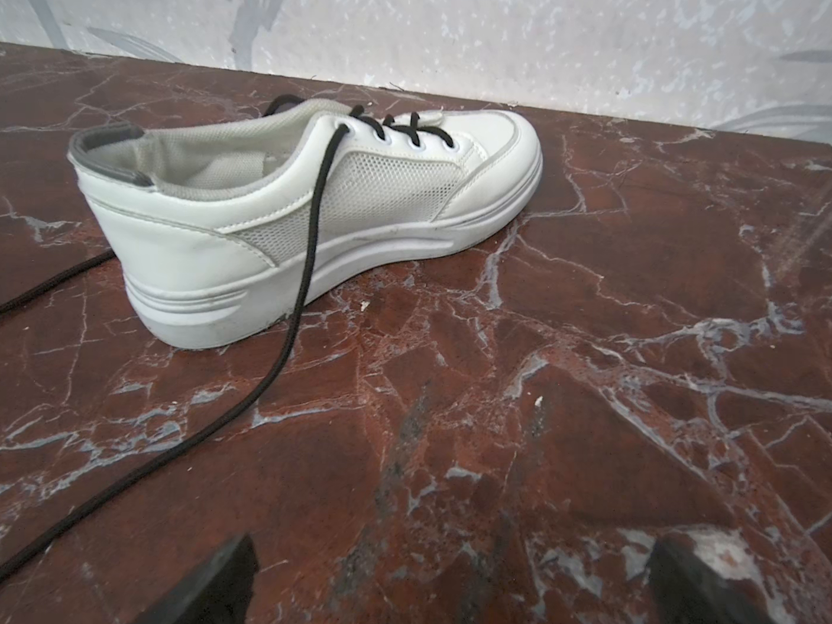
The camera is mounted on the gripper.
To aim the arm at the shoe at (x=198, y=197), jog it 9.3 cm to the left and 6.0 cm up.
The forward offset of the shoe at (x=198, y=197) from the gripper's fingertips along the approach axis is 9.7 cm.
